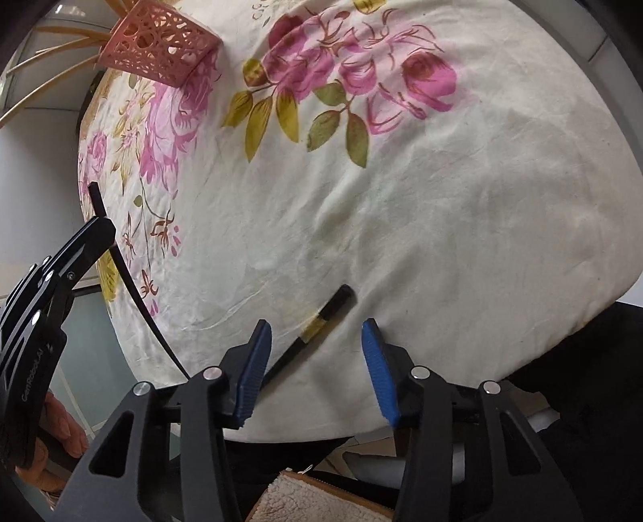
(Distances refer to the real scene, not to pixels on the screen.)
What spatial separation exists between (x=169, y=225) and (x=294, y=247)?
0.13 m

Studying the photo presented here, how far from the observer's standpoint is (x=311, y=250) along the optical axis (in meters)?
0.14

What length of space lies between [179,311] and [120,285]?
14.3cm

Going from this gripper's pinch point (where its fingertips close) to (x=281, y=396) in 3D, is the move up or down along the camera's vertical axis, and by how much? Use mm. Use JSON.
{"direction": "down", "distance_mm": 57}

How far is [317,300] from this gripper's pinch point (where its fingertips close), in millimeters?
19

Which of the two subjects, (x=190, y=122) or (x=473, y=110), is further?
(x=190, y=122)

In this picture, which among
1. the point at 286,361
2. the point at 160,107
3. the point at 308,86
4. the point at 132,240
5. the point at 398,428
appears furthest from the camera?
the point at 132,240

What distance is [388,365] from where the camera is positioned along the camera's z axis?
0.275 ft

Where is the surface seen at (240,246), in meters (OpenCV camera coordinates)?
(-0.050, -0.012, 0.155)

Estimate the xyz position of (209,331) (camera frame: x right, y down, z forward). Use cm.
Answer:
(-8.5, 5.2, 18.0)

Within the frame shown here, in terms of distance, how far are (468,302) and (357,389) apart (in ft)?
0.26

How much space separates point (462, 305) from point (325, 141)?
0.362ft

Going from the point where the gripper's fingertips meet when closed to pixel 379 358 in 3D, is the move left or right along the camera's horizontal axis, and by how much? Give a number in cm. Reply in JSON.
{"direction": "right", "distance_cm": 2.4}

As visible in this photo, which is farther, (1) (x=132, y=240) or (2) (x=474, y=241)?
(1) (x=132, y=240)

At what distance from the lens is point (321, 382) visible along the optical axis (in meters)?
0.14

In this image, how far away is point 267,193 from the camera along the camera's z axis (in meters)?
0.14

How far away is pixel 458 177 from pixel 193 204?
17.8 centimetres

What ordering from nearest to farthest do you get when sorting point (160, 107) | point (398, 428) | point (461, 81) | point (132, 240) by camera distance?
point (398, 428)
point (461, 81)
point (160, 107)
point (132, 240)

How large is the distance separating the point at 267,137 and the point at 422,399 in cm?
15.5

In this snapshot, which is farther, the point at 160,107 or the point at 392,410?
the point at 160,107

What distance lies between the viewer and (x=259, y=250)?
149mm

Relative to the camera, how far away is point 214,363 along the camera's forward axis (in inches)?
7.22

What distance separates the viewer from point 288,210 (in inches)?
5.41

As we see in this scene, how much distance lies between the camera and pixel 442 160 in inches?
3.92

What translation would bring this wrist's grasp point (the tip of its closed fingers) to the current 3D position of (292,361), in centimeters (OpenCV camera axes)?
(-1.7, 2.4, 2.0)

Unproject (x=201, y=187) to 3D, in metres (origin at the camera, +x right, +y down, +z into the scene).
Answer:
(-0.087, -0.059, 0.166)

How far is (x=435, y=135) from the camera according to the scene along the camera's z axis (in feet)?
0.32
